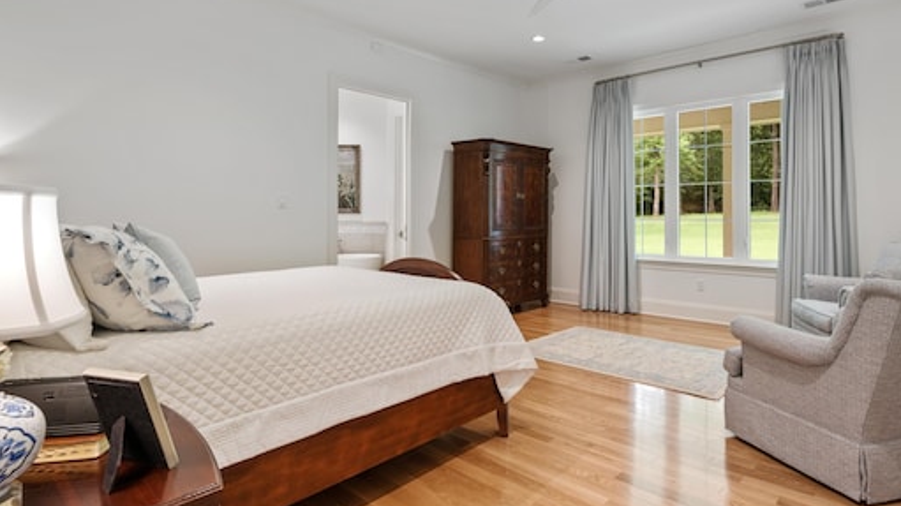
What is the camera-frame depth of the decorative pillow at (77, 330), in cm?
137.4
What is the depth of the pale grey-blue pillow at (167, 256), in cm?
191.5
